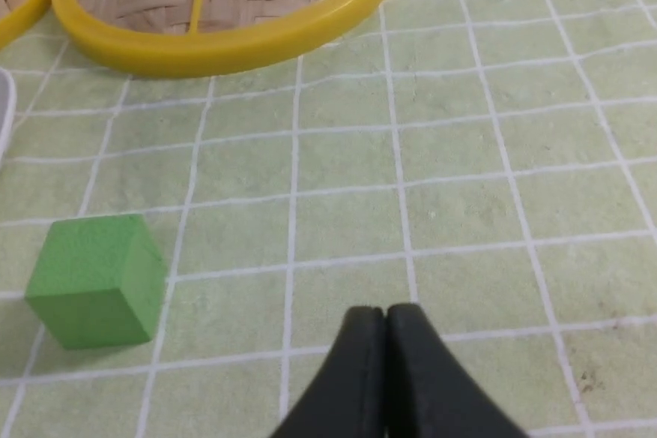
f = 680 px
Judging by the image, how wide do you think the small green cube at column 96, row 285 is, in cm?
Answer:
5.0
From where this photo was taken, how far away is the small green cube at column 96, row 285, in cm?
Answer:
23.6
